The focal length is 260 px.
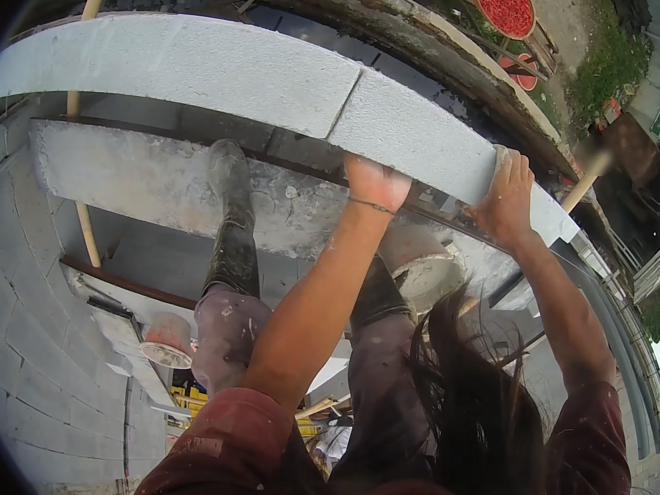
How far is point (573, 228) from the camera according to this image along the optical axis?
2.598 ft

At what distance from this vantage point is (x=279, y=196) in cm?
70.0

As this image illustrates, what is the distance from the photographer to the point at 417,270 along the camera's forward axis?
2.575 feet

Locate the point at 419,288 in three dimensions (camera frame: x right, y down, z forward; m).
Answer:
(0.299, 0.139, 0.843)

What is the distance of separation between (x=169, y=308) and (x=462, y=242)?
1.282 metres

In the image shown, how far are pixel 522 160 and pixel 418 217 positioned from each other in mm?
513

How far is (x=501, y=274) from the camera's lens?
1089 millimetres

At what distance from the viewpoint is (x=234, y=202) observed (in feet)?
1.885

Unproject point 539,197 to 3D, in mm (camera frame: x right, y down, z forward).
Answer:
(397, -97, 375)

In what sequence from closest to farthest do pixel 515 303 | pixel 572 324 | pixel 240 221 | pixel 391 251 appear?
1. pixel 572 324
2. pixel 240 221
3. pixel 391 251
4. pixel 515 303

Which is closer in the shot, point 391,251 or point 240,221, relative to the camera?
point 240,221

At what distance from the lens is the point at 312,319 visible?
0.300 m

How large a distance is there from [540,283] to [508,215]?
0.111 meters

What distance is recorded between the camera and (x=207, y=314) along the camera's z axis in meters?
0.365

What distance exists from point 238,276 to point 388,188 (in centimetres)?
29.4

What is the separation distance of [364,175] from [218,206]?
51.9 centimetres

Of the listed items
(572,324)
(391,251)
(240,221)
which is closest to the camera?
(572,324)

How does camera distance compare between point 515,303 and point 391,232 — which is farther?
point 515,303

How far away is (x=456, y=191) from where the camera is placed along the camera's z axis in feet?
1.158

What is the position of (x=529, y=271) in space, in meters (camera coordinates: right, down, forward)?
(0.285, 0.035, 0.296)

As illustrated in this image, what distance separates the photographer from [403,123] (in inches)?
10.76

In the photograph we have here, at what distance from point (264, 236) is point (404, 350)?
0.531 m
